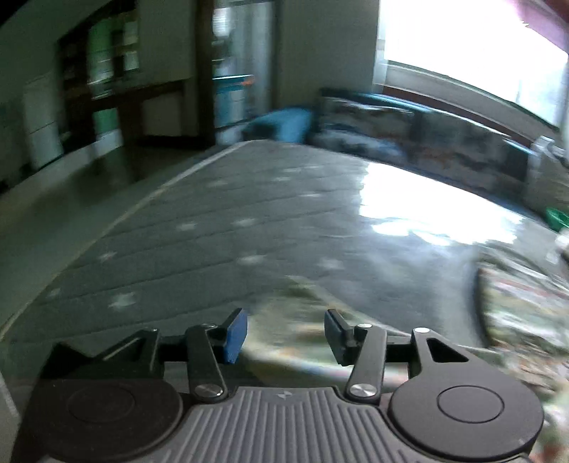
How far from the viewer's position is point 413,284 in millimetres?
266

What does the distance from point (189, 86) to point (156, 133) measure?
2.317 feet

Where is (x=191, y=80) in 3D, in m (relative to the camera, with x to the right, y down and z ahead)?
(-0.893, -1.596, 2.006)

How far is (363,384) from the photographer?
0.061m

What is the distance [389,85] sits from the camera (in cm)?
180.7

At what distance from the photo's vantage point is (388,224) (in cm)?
35.2

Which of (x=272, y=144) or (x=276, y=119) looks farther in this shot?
(x=276, y=119)

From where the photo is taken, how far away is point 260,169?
468mm

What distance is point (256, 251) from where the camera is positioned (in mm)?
295

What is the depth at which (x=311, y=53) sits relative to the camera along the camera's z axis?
1.563 meters

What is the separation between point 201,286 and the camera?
0.827 feet

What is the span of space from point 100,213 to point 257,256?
80.47 inches

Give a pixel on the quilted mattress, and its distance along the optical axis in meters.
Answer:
[221, 228], 0.326 meters

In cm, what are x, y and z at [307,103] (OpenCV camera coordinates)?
(16.8, -112.9, 180.9)

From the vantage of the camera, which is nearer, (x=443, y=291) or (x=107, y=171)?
(x=443, y=291)

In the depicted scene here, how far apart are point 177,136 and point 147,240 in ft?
8.447

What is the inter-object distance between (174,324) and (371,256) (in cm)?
22.4

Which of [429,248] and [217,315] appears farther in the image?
[429,248]
